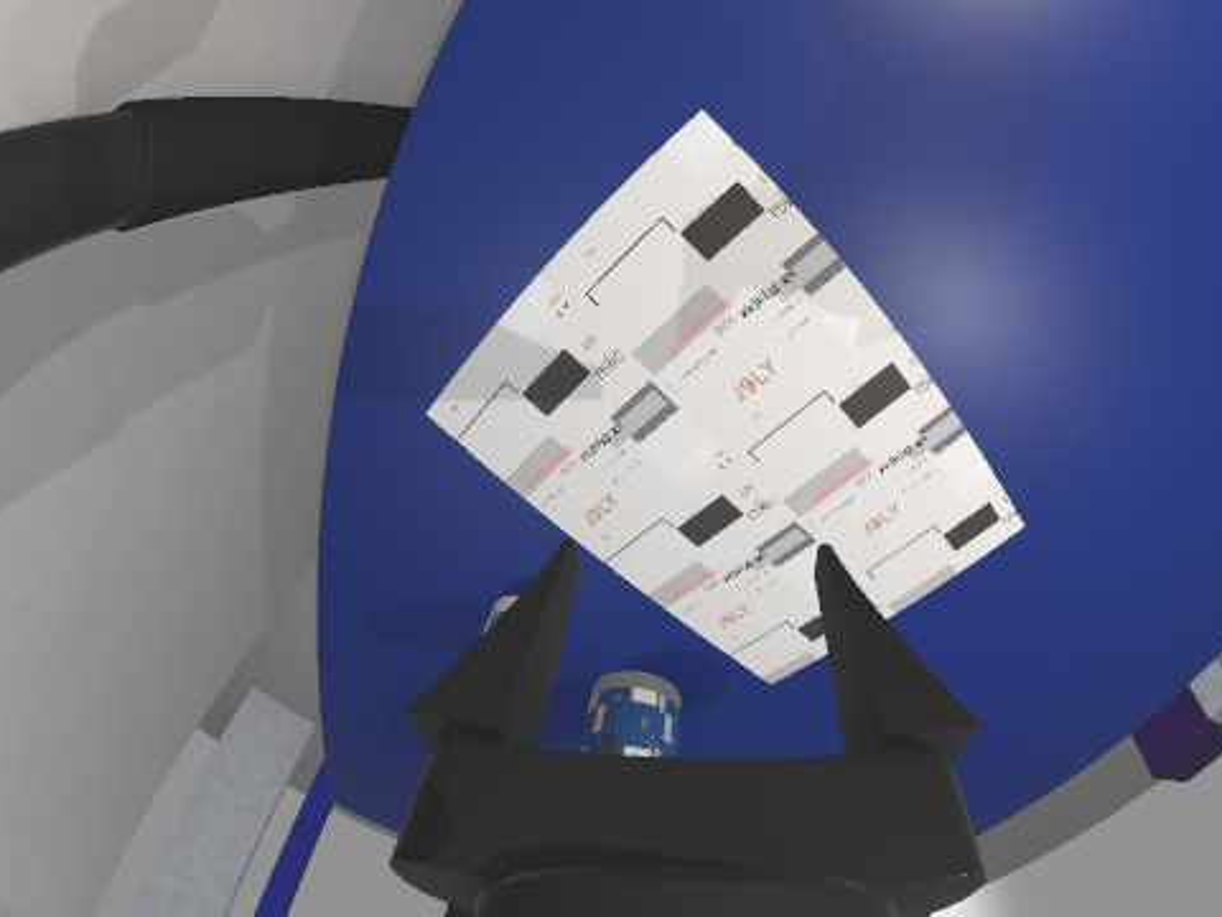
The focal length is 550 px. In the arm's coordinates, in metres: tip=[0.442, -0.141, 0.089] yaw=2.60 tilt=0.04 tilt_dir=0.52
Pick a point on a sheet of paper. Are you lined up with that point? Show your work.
Sheet of paper: at (726, 411)
Going straight down, the gripper lands at: (703, 406)
Gap right in the image ≈ 0.012 m
Gap up in the image ≈ -0.002 m
Image right, in the arm's axes = (cos(yaw), sin(yaw)) = (cos(2.60), sin(2.60)) = (-0.857, 0.516)
Image up, in the arm's axes = (-sin(yaw), cos(yaw)) = (-0.516, -0.857)
Move = gap right · image right + gap up · image up = 0.012 · (-0.857, 0.516) + (-0.002) · (-0.516, -0.857) = (-0.009, 0.008) m
Goal = tip + move = (0.442, -0.141) + (-0.009, 0.008) = (0.433, -0.133) m
Length of the move = √((-0.009)² + 0.008²) = 0.012 m
Lined up (within 0.02 m)? 0.012 < 0.02, so yes
